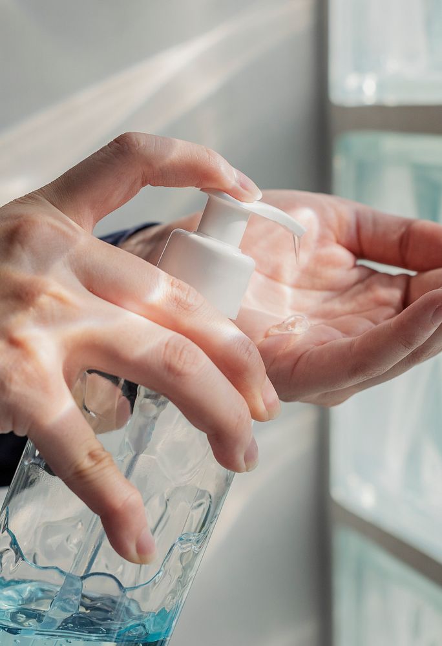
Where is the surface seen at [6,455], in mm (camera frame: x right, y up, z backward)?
(-178, -110, -565)

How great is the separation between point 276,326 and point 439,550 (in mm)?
329

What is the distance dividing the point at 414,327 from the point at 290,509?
22.7 inches

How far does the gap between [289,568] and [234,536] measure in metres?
0.10

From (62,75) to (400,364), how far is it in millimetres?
491

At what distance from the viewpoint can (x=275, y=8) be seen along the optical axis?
76 cm

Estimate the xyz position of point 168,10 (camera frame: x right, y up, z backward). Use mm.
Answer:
(-56, 336, -730)

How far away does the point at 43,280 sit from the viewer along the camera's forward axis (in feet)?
1.03

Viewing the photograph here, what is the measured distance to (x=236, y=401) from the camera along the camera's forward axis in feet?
1.01

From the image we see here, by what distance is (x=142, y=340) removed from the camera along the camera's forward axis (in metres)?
0.31

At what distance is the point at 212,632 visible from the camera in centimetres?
83

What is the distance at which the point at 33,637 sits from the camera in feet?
1.23

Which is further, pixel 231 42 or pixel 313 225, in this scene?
pixel 231 42

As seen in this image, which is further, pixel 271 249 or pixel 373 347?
pixel 271 249

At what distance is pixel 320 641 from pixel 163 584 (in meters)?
0.60

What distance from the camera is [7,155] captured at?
0.71 m

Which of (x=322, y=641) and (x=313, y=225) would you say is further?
(x=322, y=641)

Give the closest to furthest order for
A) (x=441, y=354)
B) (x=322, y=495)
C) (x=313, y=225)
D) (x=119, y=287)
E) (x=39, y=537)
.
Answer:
1. (x=119, y=287)
2. (x=39, y=537)
3. (x=313, y=225)
4. (x=441, y=354)
5. (x=322, y=495)

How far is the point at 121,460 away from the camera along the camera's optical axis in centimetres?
38

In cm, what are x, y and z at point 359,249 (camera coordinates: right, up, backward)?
(11, 6, -54)

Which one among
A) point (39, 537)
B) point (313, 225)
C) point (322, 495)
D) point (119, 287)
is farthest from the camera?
point (322, 495)

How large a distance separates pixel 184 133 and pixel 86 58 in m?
0.13

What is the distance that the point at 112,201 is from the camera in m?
0.36
